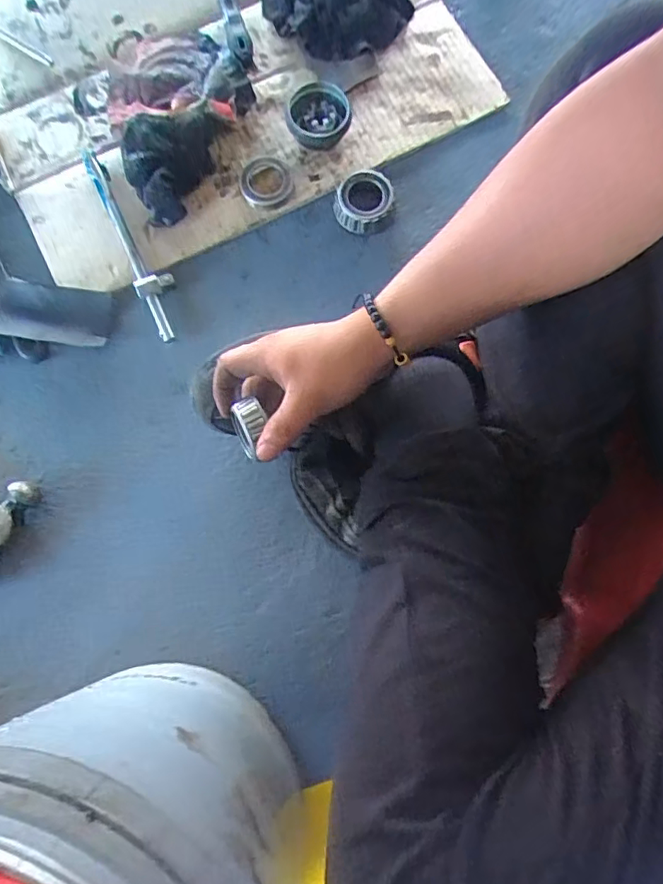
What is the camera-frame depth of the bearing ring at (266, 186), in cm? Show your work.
Edges: (239, 183), (293, 183)
Real size across the line of sight: about 6.2 cm
Size in pixels = 293 - 239 = 54 px
Focal length: about 560 px
Depth = focal length * real size / size in pixels = 560 * 6.2 / 54 = 64.3 cm
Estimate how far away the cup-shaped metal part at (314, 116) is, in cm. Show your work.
Edges: (318, 81), (318, 150)
Real size across the line of sight: about 7.8 cm
Size in pixels = 150 - 81 = 69 px
Depth = focal length * real size / size in pixels = 560 * 7.8 / 69 = 63.3 cm
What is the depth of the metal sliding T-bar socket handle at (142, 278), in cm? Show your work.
Edges: (83, 162), (172, 329)
Real size across the line of sight: about 21.0 cm
Size in pixels = sqrt((172 - 83)^2 + (329 - 162)^2) = 189 px
Depth = focal length * real size / size in pixels = 560 * 21.0 / 189 = 62.2 cm
